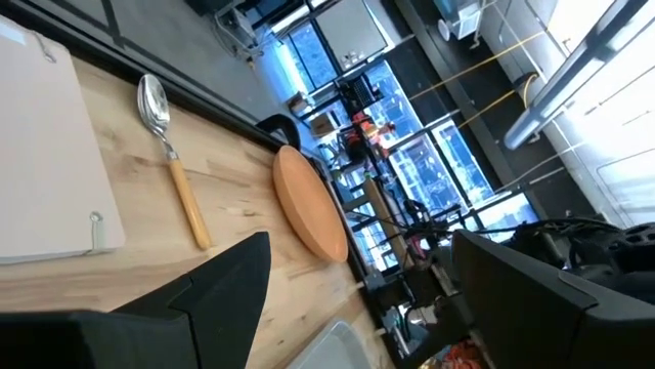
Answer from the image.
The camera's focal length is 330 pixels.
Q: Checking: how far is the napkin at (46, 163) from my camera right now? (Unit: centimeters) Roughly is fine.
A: 21 cm.
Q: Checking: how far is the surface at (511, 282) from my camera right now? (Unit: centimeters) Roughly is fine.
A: 8 cm.
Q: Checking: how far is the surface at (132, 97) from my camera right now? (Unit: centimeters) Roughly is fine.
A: 34 cm.
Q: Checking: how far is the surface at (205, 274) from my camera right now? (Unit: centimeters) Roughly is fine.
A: 7 cm.
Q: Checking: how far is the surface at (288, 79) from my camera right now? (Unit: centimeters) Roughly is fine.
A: 479 cm.
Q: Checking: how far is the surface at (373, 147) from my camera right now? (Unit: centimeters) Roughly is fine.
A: 437 cm.
